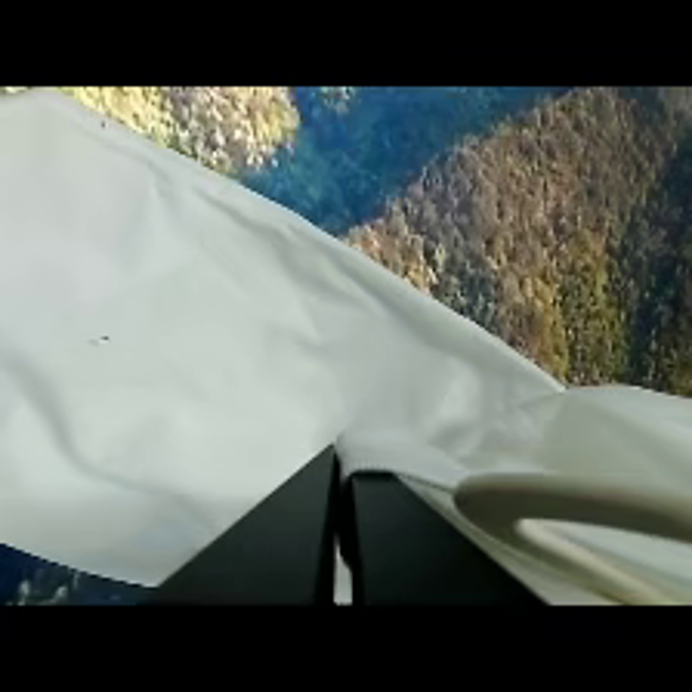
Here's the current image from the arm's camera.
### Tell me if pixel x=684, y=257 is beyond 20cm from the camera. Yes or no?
yes

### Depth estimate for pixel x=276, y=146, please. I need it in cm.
28.9cm

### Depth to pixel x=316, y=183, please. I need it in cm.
29.6cm

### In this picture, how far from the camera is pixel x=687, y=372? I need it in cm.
36.8cm

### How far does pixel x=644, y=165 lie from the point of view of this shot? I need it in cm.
34.2cm

